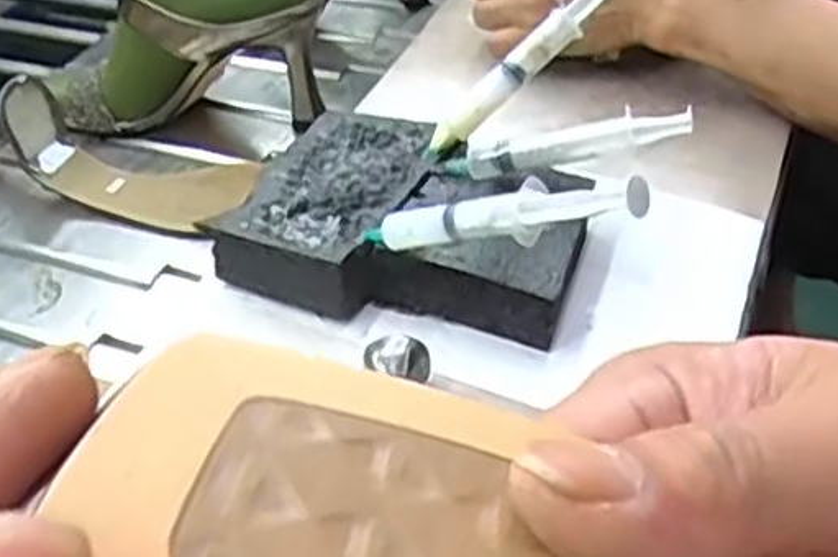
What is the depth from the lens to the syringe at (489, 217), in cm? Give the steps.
Opposite edges: (364, 236), (650, 203)
Physical size across the view ≈ 11.8 cm
Apparent size = √((650 - 364)² + (236 - 203)²) = 288 px
Focal length ≈ 1040 px
Depth = focal length × physical size / apparent size = 1040 × 11.8 / 288 = 42.6 cm
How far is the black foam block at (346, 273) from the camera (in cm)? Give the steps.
Opposite edges: (212, 223), (573, 273)
Physical size across the view ≈ 17.9 cm
Apparent size = √((573 - 212)² + (273 - 223)²) = 364 px
Depth = focal length × physical size / apparent size = 1040 × 17.9 / 364 = 51.1 cm
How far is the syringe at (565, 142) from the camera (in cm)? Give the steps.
Opposite edges: (436, 171), (693, 119)
Physical size across the view ≈ 12.6 cm
Apparent size = √((693 - 436)² + (171 - 119)²) = 262 px
Depth = focal length × physical size / apparent size = 1040 × 12.6 / 262 = 50.0 cm
